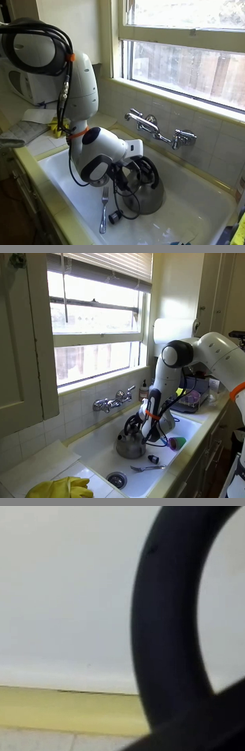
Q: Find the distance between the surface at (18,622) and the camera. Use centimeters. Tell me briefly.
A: Close to 36.3 centimeters.
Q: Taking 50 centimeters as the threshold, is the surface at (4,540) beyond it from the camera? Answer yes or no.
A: no
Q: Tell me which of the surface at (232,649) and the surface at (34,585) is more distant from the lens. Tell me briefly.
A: The surface at (34,585), by depth.
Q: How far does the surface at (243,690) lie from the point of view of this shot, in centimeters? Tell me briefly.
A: Roughly 11.5 centimeters from the viewpoint.
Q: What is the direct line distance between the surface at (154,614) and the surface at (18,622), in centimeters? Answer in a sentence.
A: I'd say 23.4 centimeters.
